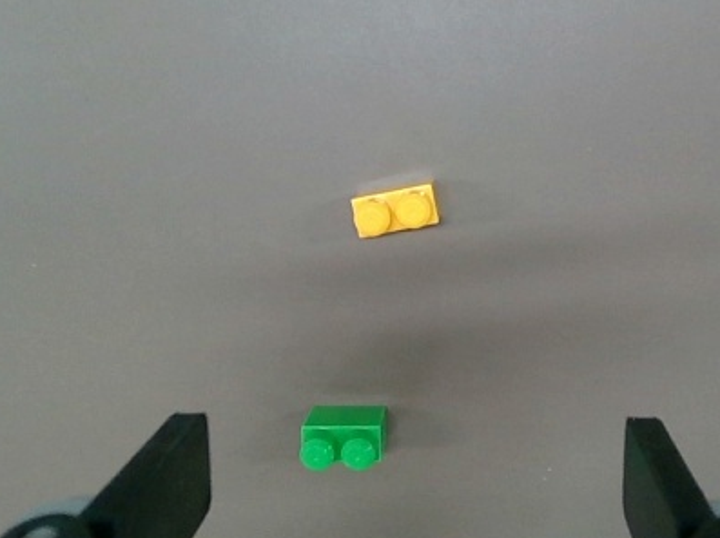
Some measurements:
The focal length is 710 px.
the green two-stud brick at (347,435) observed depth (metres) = 0.56
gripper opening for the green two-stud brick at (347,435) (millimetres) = 66
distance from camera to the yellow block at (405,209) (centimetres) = 53
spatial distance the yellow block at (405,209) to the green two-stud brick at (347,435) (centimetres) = 19
